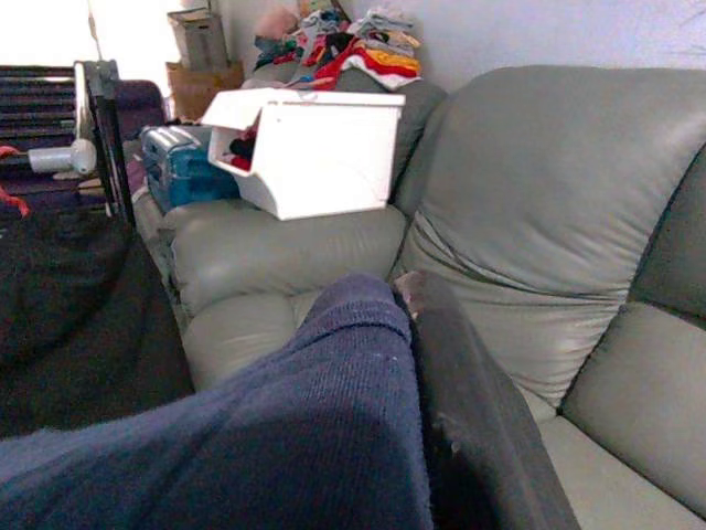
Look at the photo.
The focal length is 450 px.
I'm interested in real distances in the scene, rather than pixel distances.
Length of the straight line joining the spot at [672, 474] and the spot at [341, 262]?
677 millimetres

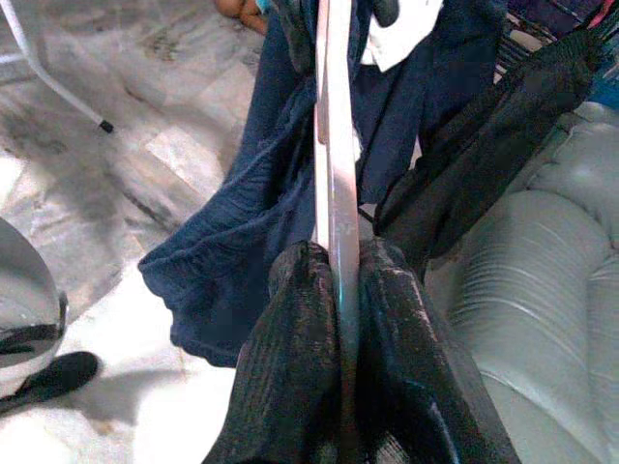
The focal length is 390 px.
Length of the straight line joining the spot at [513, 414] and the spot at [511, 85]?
409 millimetres

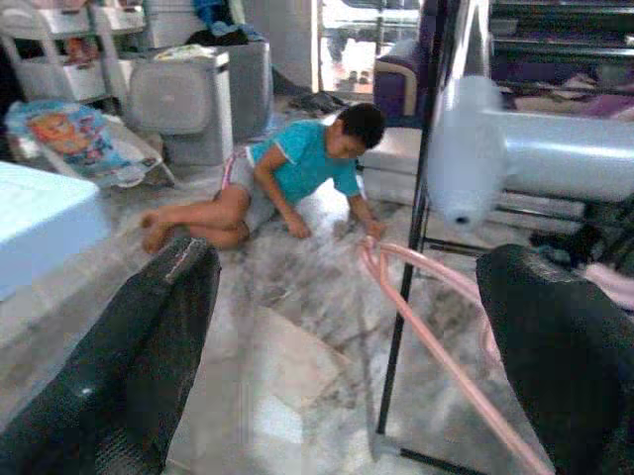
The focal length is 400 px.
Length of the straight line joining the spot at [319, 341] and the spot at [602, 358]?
1011 millimetres

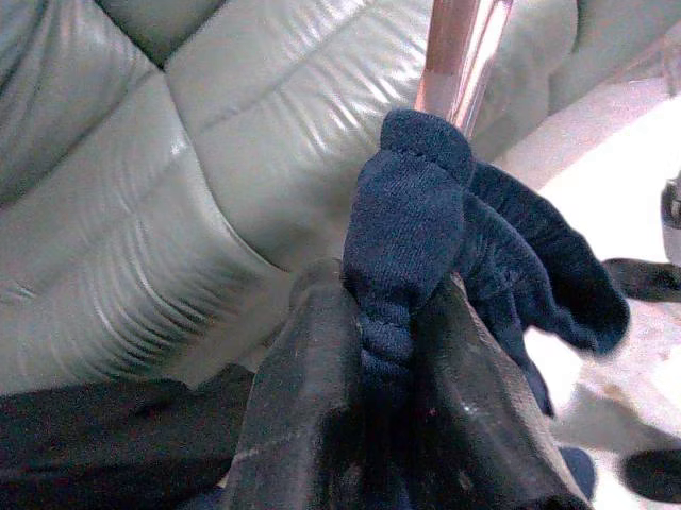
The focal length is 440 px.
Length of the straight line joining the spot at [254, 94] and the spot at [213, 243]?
253 millimetres

